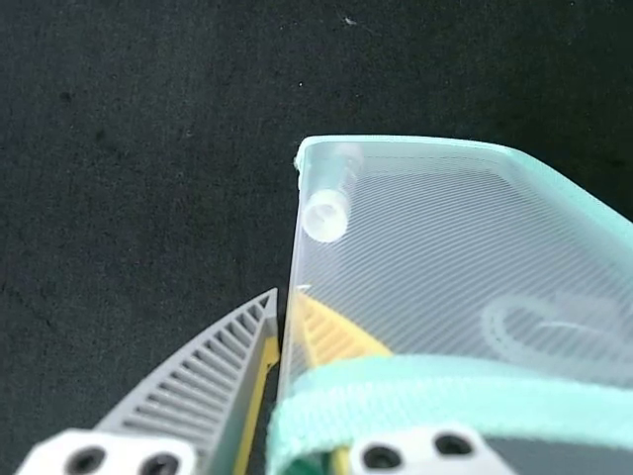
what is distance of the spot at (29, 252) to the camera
approximately 0.238 metres
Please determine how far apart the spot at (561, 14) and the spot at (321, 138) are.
approximately 0.139 metres
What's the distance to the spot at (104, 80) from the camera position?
approximately 0.231 metres
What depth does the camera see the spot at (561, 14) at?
approximately 0.231 metres
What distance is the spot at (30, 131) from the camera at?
approximately 0.233 metres
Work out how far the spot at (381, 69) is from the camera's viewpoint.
approximately 0.232 metres
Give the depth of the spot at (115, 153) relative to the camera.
approximately 0.234 metres
